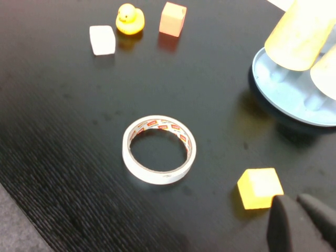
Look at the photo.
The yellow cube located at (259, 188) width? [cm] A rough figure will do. Somewhere near 5 centimeters.
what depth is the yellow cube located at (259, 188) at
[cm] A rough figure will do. I'd estimate 34 centimeters.
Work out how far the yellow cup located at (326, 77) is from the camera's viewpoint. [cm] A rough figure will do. Somewhere near 41 centimeters.
